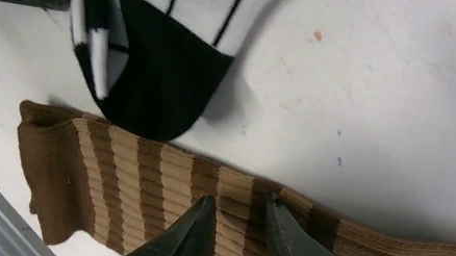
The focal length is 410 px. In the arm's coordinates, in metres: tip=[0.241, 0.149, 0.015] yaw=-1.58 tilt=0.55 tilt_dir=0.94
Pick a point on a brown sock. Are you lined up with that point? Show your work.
Brown sock: at (105, 182)
Where the gripper would land: (241, 204)
Offset right in the image ~ -0.070 m
Offset up in the image ~ -0.013 m (measured parallel to the ground, though from here the point appears above the landing spot)
Image right, in the arm's axes = (cos(yaw), sin(yaw)) = (cos(-1.58), sin(-1.58)) = (-0.009, -1.000)
Image up, in the arm's axes = (-sin(yaw), cos(yaw)) = (1.000, -0.009)
Move = offset right * image right + offset up * image up = -0.070 * (-0.009, -1.000) + (-0.013) * (1.000, -0.009) = (-0.012, 0.070) m
Target = tip + move = (0.241, 0.149) + (-0.012, 0.070) = (0.229, 0.219) m
Length of the move = sqrt((-0.012)**2 + 0.070**2) = 0.071 m
Lined up (within 0.02 m)? 0.071 >= 0.02, so no
